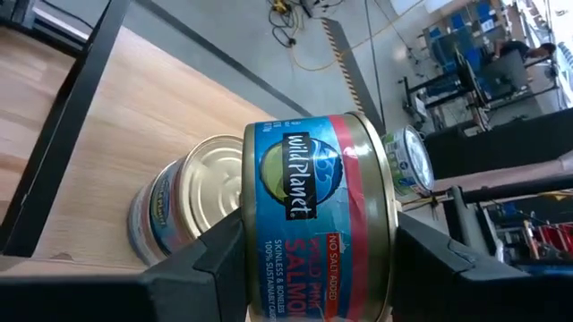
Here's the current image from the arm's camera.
<question>From this vantage point, how far off is the point at [213, 189]?</question>
<answer>around 6.8 in</answer>
<question>Find the distance between the salmon tin at [318, 219] and the camera.</question>
<answer>around 3.3 in</answer>
<question>Which has more distance from the camera: the point at [487, 64] or the point at [369, 240]?</question>
<answer>the point at [487, 64]</answer>
<question>In this image, which is closer: the point at [404, 94] or the point at [389, 145]?</question>
<answer>the point at [389, 145]</answer>
